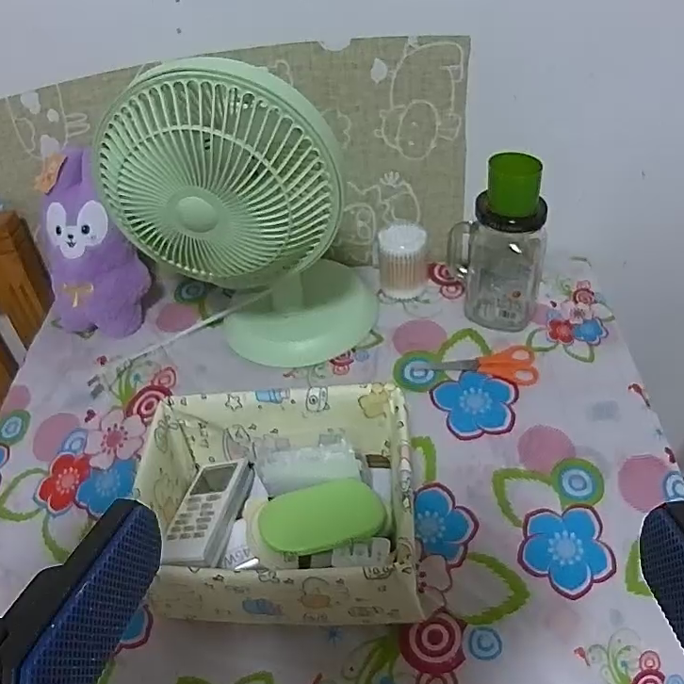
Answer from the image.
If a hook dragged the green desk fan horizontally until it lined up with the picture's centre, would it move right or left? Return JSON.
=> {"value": "right"}
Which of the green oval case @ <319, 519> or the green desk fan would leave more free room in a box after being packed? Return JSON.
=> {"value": "the green oval case"}
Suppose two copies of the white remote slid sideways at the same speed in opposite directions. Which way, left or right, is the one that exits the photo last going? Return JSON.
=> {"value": "right"}
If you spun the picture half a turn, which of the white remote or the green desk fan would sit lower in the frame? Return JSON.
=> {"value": "the green desk fan"}
